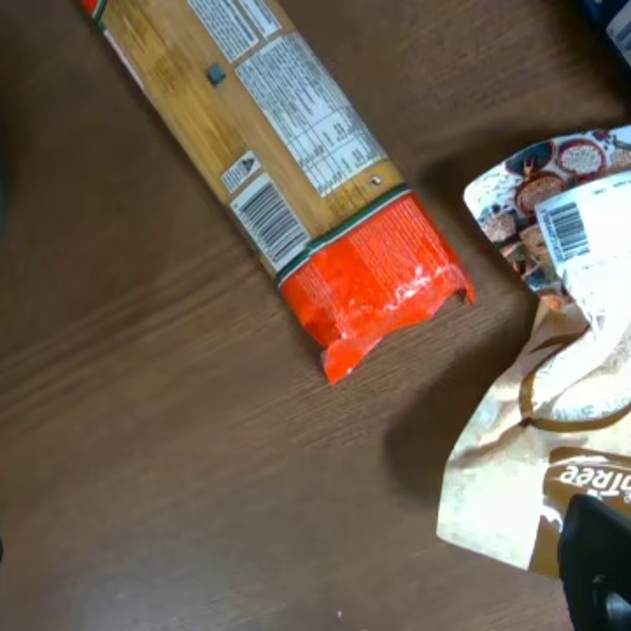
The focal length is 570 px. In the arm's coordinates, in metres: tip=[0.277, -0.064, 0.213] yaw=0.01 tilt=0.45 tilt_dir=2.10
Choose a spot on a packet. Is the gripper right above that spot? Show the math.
Packet: at (283, 149)
Going straight down, the gripper lands at: (376, 363)
Error right in the picture ≈ -0.046 m
Error up in the picture ≈ 0.108 m
Picture right, in the arm's axes = (cos(yaw), sin(yaw)) = (cos(0.01), sin(0.01)) = (1.000, 0.010)
Picture up, in the arm's axes = (-sin(yaw), cos(yaw)) = (-0.010, 1.000)
Move = error right · picture right + error up · picture up = -0.046 · (1.000, 0.010) + 0.108 · (-0.010, 1.000) = (-0.047, 0.108) m
Target = tip + move = (0.277, -0.064) + (-0.047, 0.108) = (0.230, 0.044) m
Distance to move = √((-0.047)² + 0.108²) = 0.118 m
Lined up (within 0.02 m)? 0.118 ≥ 0.02, so no
